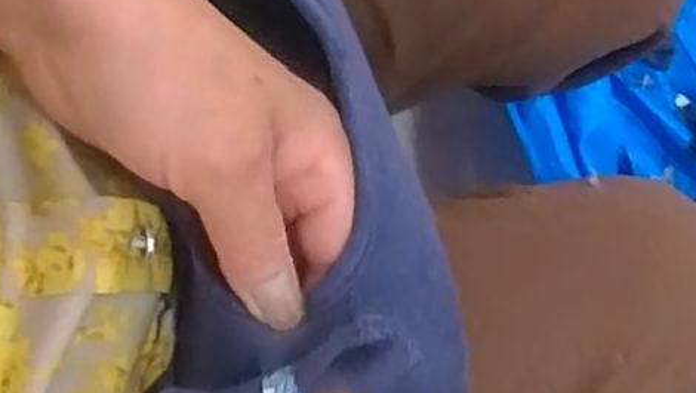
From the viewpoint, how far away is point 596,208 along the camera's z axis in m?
0.337

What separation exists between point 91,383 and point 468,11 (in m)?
0.196

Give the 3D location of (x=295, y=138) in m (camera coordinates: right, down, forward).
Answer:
(-0.015, -0.017, 0.255)

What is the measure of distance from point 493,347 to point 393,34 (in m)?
0.134

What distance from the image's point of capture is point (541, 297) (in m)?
0.317

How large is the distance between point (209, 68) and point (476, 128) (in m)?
0.425

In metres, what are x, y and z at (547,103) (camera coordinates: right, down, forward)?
(0.153, -0.072, 0.639)

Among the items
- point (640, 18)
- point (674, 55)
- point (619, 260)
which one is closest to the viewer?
point (619, 260)

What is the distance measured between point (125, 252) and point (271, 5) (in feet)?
0.303

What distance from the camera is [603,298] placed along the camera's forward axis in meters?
0.314

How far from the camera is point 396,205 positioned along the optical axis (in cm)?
29.3

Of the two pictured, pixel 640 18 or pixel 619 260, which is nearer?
pixel 619 260

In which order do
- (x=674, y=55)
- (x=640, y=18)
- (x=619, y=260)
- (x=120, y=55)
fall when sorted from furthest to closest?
(x=674, y=55), (x=640, y=18), (x=619, y=260), (x=120, y=55)

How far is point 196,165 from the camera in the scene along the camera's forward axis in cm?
23.6

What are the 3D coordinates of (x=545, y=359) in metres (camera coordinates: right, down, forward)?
(0.072, 0.059, 0.308)

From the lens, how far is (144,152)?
9.51 inches

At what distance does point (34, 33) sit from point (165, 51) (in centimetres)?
4.2

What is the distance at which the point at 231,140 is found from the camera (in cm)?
23.9

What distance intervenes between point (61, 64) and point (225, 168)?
0.181 feet

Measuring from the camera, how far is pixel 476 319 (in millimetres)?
318

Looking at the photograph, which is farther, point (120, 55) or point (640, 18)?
point (640, 18)

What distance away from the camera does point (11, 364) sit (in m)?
0.271
